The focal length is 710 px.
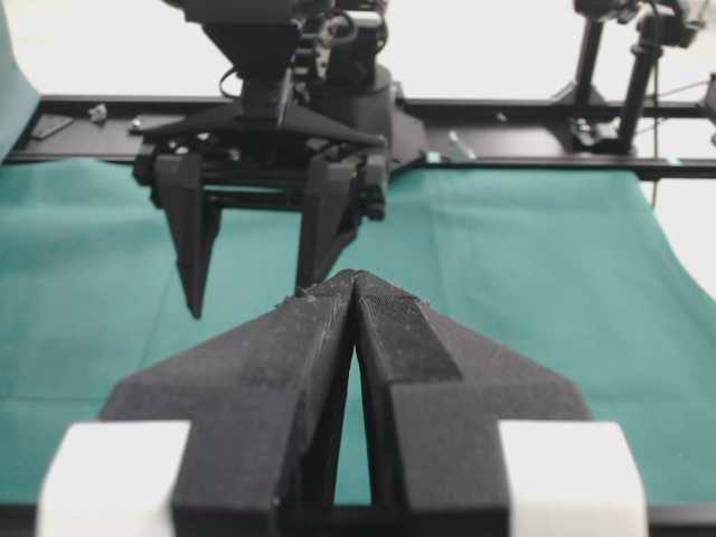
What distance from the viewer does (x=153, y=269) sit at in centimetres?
54.0

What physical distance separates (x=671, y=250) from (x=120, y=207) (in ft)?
1.516

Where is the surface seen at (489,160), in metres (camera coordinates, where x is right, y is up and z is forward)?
(0.138, 0.099, 0.683)

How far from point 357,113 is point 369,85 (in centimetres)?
3.3

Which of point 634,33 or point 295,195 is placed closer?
point 295,195

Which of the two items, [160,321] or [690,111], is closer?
[160,321]

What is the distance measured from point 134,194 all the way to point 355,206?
0.349 m

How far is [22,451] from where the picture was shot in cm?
41.0

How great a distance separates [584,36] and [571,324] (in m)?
0.384

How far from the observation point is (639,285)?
0.546 metres

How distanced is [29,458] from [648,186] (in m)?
0.585

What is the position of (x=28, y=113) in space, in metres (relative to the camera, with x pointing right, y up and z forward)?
(-0.316, 0.150, 0.708)

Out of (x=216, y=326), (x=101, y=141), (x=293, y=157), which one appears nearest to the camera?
(x=293, y=157)

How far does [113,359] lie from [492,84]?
598 mm

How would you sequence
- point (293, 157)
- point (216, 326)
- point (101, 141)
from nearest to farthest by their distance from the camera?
1. point (293, 157)
2. point (216, 326)
3. point (101, 141)

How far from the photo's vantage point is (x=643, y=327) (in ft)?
1.676

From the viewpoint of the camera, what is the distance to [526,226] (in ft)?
1.979

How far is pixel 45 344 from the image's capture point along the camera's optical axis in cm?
47.9

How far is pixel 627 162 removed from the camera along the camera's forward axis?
2.232ft

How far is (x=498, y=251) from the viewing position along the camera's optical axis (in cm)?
57.3

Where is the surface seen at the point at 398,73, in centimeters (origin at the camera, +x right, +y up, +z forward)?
(6.7, 23.8, 88.8)

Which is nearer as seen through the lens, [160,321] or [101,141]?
[160,321]

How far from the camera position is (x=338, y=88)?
64.9 centimetres
